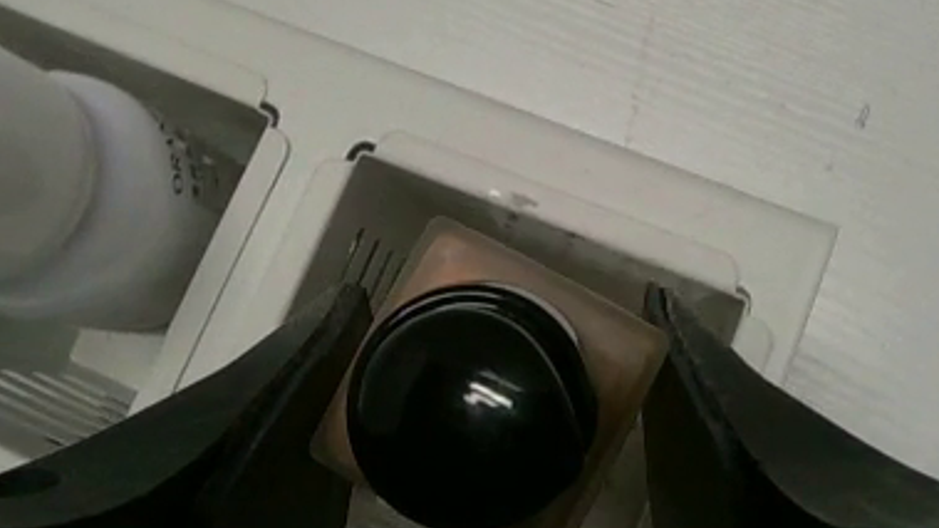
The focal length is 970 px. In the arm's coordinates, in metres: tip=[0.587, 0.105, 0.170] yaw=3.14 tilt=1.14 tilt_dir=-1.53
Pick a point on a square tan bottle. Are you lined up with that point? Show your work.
Square tan bottle: pixel (484, 400)
Where the gripper would land if it went straight down: (504, 311)
Error right in the picture ~ 0.003 m
Error up in the picture ~ -0.016 m
Picture right, in the arm's axes = (cos(yaw), sin(yaw)) = (cos(3.14), sin(3.14)) = (-1.000, 0.002)
Picture up, in the arm's axes = (-sin(yaw), cos(yaw)) = (-0.002, -1.000)
Move = error right * picture right + error up * picture up = 0.003 * (-1.000, 0.002) + (-0.016) * (-0.002, -1.000) = (-0.003, 0.016) m
Target = tip + move = (0.587, 0.105) + (-0.003, 0.016) = (0.584, 0.121) m
Distance to move = sqrt((-0.003)**2 + 0.016**2) = 0.016 m
Lined up (within 0.02 m)? 0.016 < 0.02, so yes
